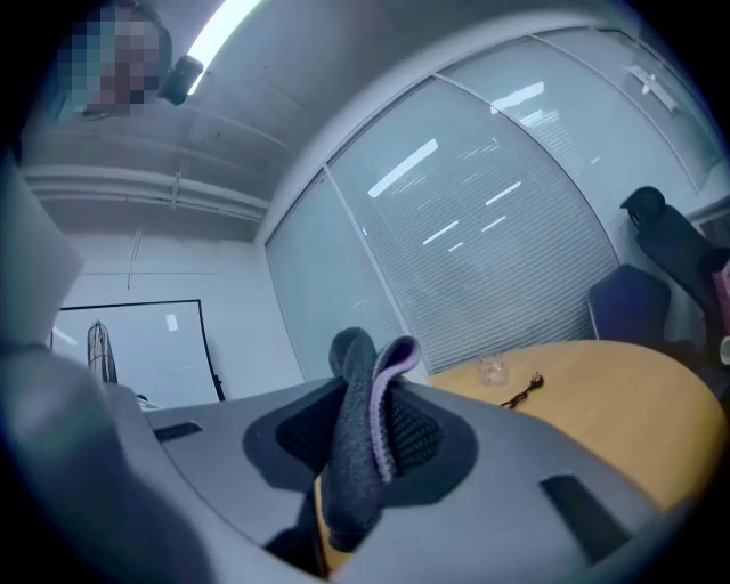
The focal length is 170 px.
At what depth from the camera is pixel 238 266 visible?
1531mm

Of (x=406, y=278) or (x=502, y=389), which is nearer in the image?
(x=502, y=389)

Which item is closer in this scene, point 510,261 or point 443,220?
point 510,261

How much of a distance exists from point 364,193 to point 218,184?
1966mm

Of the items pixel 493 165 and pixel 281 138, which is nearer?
pixel 493 165

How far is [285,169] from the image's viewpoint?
147.5cm

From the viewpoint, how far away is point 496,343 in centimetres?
64.5

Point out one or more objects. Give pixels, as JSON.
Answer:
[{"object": "cloth", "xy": [356, 456]}]

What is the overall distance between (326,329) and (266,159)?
7.002 feet

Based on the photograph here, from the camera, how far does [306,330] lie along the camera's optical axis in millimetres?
1324

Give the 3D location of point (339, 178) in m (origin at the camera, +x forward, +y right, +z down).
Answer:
(1.121, -0.188, -0.815)

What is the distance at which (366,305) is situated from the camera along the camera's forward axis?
1.009 meters

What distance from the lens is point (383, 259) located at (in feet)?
3.120

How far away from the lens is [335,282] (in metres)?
1.141

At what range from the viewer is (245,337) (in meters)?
1.286

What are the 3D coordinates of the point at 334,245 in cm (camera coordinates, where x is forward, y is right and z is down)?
(114.2, -20.7, -30.2)

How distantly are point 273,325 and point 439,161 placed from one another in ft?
5.813

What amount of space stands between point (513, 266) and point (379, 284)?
669mm
